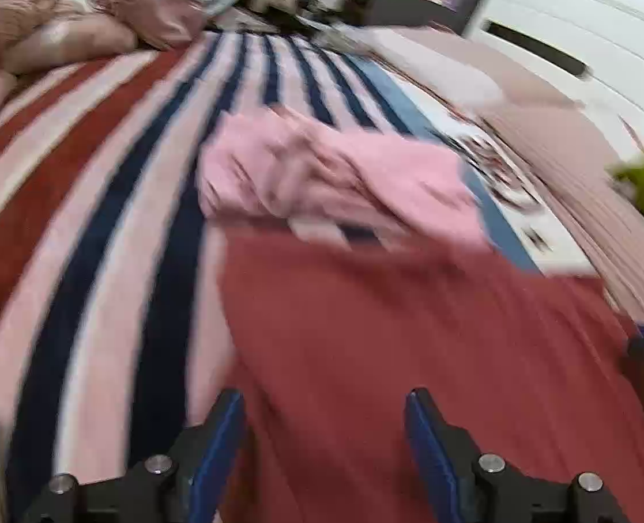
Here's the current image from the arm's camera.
Input: Which is the more faraway one, the dark red cloth garment at (x=414, y=375) or point (x=156, y=436)?
Output: dark red cloth garment at (x=414, y=375)
Input: If you measured from the camera, how much farther would point (x=460, y=313) be than point (x=183, y=467), in inches? Digits only.
Output: 6.2
Input: I'd like the distance from the camera to point (x=371, y=148). [inches] Digits only.
Output: 13.2
Input: How far off is point (x=183, y=467) from the dark red cloth garment at (x=414, y=375), in inches? Digits only.
Output: 5.7
Input: Point (x=407, y=88) or point (x=124, y=257), which one's closer?
Output: point (x=124, y=257)
Input: How far away does point (x=245, y=370) sit from the point where this was shot, in inches? Digits only.
Output: 6.6
